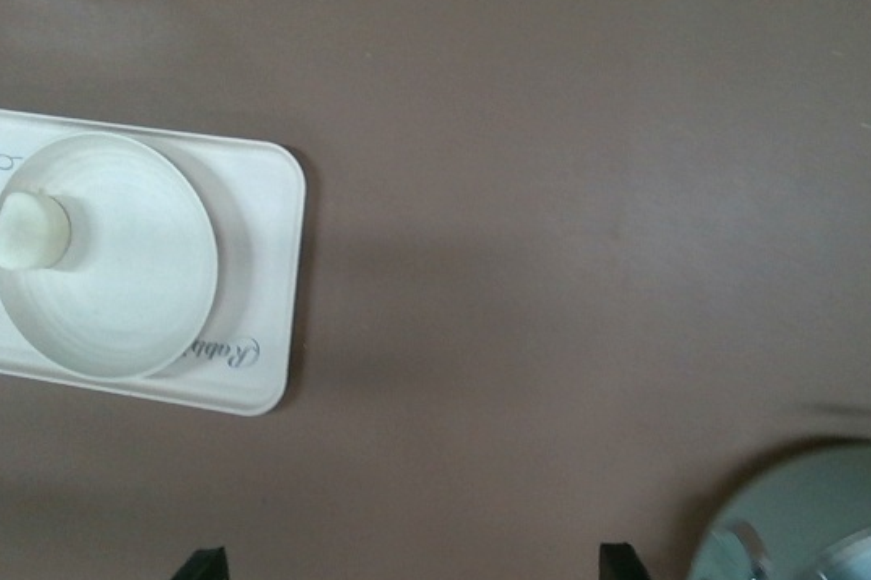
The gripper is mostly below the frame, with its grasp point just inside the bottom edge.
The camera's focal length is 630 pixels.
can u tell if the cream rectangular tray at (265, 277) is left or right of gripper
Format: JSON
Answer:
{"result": "left"}
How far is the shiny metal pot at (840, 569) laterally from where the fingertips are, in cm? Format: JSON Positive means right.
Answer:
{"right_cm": 23.5}
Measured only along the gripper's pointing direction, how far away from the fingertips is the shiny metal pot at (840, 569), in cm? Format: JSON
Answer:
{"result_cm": 18.4}
